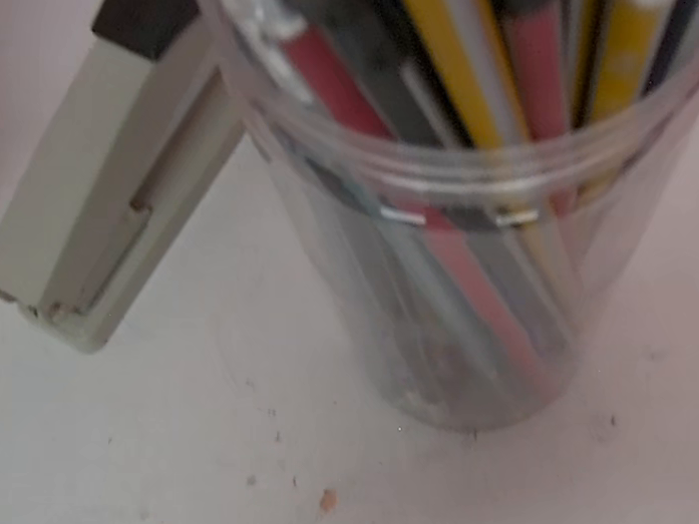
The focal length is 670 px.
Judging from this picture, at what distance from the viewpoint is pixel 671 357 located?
0.712 feet

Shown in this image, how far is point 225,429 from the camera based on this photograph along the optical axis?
234mm

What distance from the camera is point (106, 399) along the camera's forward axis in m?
0.25

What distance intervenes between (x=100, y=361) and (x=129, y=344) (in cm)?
1.1

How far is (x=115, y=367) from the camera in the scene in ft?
0.82

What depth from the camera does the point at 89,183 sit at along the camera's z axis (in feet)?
0.77

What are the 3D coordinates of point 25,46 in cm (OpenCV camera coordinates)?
(-12.6, -7.7, 31.2)

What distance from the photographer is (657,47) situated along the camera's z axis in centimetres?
7.9

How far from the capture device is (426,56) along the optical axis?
0.08 m

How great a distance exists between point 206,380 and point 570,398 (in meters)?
0.13

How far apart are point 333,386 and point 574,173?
0.504 ft

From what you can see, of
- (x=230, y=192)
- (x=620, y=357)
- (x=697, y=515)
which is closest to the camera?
(x=697, y=515)

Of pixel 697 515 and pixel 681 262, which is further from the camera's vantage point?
pixel 681 262

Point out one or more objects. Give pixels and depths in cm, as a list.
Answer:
- white stapler (114, 185): 24.0 cm

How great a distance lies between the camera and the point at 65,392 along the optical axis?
250 millimetres

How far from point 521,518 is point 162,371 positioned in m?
0.13

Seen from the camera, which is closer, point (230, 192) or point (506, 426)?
point (506, 426)

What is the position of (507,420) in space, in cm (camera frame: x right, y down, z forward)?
(5.2, 4.9, 21.3)
